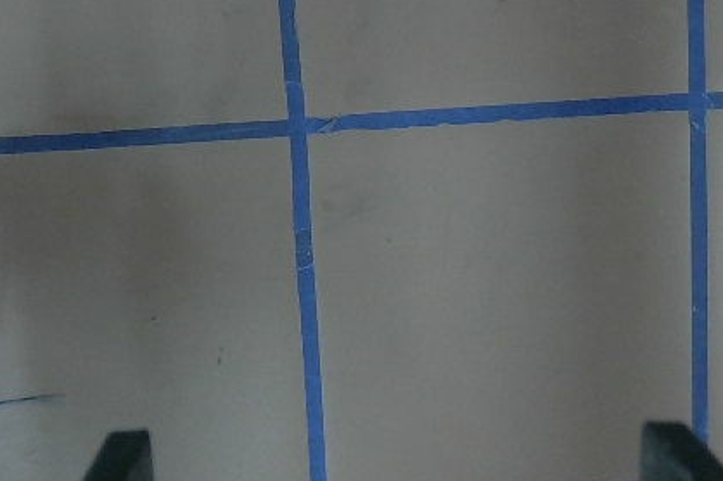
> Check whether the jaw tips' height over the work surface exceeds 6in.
Yes
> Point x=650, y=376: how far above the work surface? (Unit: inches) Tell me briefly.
Measured up from the work surface, point x=650, y=376 is at 0.0in.
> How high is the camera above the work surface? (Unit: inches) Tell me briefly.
The camera is 18.6in above the work surface.
